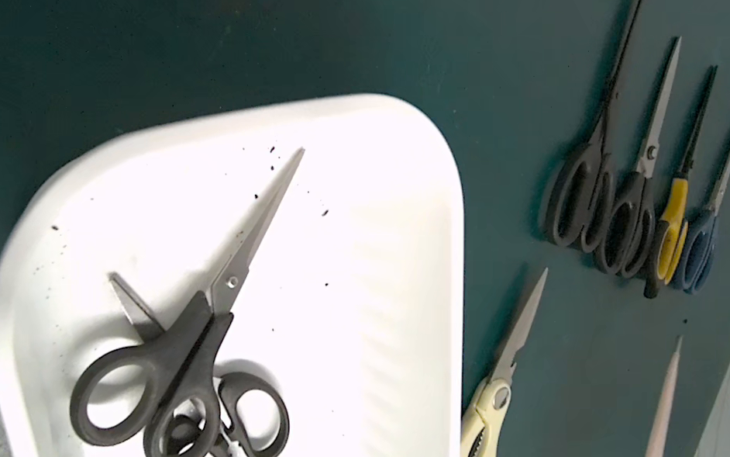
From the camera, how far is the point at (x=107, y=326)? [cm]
roughly 18.3 centimetres
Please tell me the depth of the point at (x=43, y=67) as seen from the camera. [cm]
roughly 15.6 centimetres
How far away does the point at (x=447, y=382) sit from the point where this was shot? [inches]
roughly 8.8 inches
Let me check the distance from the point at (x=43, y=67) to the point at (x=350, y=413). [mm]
roughly 201 millimetres
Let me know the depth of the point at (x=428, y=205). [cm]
roughly 20.3 centimetres
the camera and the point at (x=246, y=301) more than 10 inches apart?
nope
